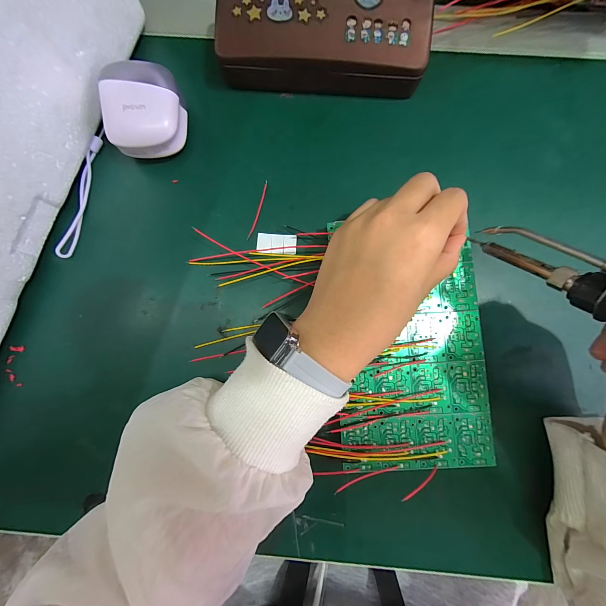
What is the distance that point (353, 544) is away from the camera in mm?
194

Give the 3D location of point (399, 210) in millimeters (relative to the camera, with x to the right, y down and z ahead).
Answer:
(52, -50, 147)

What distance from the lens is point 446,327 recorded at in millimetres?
194

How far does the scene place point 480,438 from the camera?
0.187 meters

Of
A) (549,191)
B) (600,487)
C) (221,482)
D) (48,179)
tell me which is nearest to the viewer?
(221,482)

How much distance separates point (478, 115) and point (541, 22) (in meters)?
0.098

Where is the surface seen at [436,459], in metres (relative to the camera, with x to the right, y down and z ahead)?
(0.091, 0.106, 0.186)

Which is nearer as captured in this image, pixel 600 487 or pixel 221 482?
pixel 221 482

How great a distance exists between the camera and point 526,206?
217 millimetres

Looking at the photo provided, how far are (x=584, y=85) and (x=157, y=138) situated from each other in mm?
339

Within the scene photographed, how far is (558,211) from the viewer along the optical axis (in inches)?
8.54

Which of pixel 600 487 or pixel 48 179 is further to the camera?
pixel 48 179

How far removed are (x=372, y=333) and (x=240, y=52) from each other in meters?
0.217

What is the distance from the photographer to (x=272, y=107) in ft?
0.735

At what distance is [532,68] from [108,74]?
32.3 centimetres

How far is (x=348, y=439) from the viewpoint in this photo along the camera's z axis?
0.189m

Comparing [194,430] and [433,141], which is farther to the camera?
[433,141]

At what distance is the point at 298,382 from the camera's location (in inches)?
5.66

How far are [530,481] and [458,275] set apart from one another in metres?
0.156

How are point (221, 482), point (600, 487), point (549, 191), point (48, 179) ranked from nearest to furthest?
point (221, 482) → point (600, 487) → point (48, 179) → point (549, 191)

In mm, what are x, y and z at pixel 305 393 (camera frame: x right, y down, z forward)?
(2, 48, 144)

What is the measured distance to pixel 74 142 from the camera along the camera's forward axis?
0.200 m

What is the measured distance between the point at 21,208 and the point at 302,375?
21.4 centimetres
